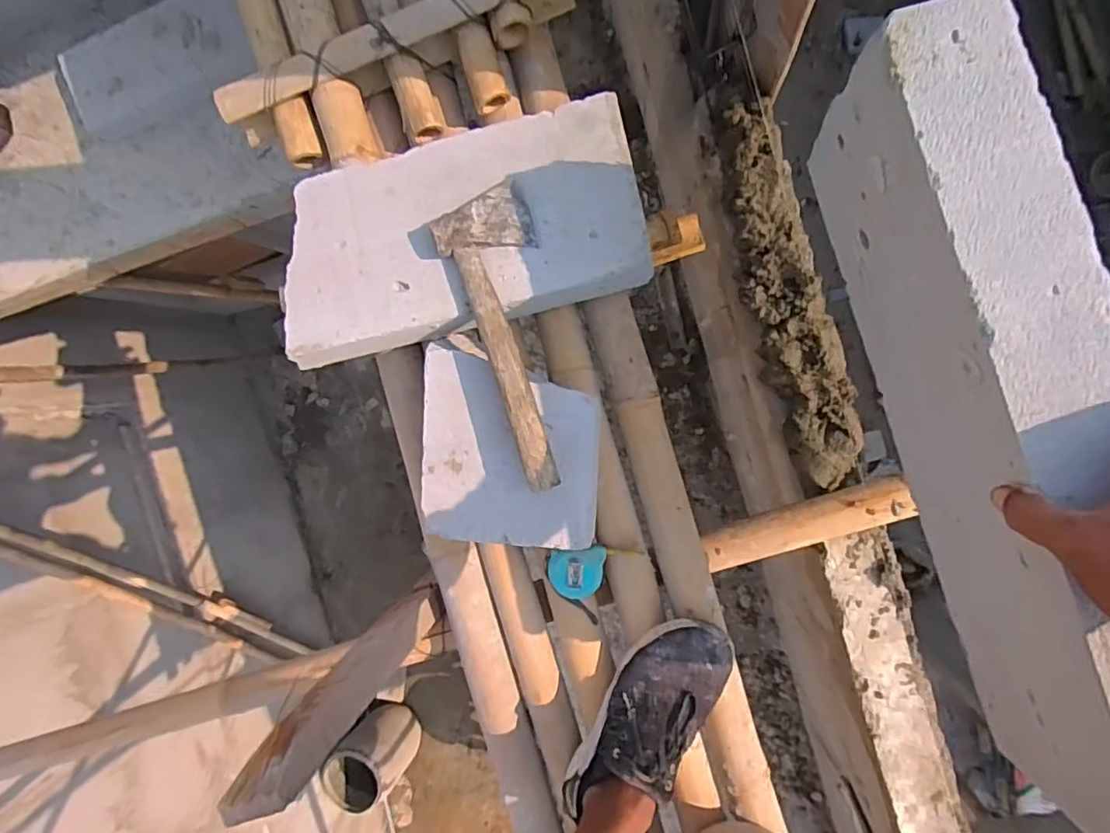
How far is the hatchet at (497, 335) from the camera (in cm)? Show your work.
Endpoints: (453, 211), (559, 481)
True span: about 30.9 cm
Span in the image = sqrt((559 - 453)^2 + (481 - 211)^2) = 290 px
Focal length: about 600 px
Distance = focal length * true span / span in the image = 600 * 30.9 / 290 = 63.9 cm
